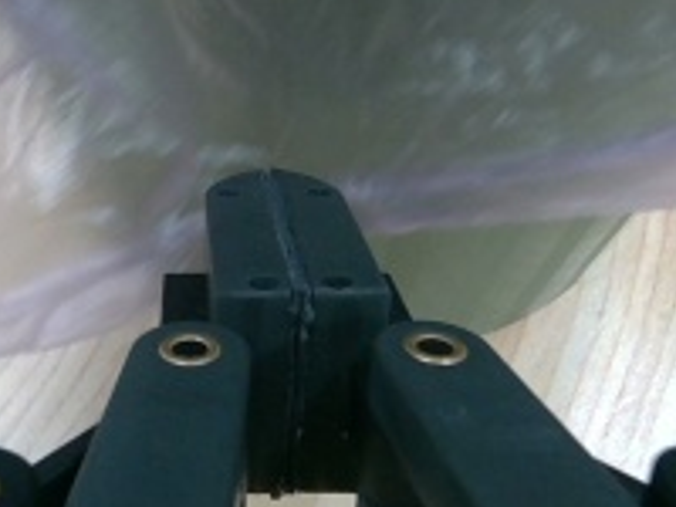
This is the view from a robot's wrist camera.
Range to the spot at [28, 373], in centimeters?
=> 17.1 centimeters
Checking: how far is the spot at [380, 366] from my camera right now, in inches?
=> 3.1 inches
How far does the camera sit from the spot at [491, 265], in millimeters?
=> 199 millimeters
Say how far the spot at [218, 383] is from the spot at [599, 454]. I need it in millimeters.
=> 127 millimeters
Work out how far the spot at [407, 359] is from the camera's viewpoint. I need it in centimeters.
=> 7.8 centimeters
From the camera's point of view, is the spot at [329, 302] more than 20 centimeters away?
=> no
